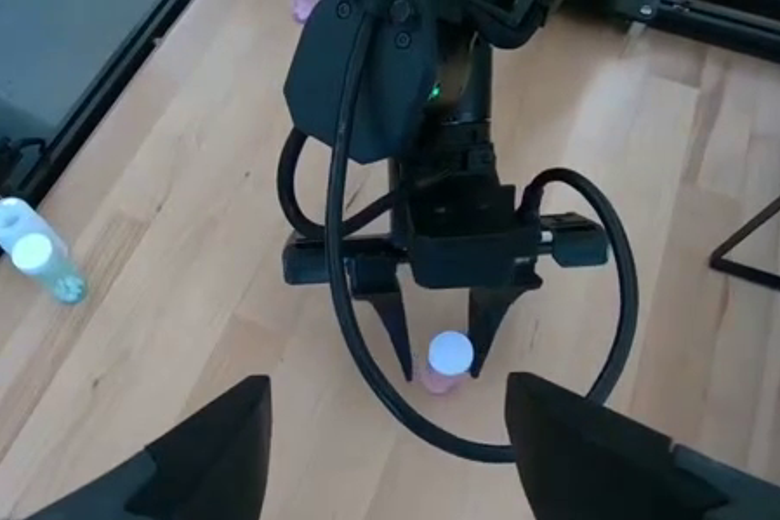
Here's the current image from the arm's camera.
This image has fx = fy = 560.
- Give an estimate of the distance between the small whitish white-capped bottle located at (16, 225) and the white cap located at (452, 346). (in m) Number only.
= 0.299
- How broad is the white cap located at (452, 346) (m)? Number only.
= 0.026
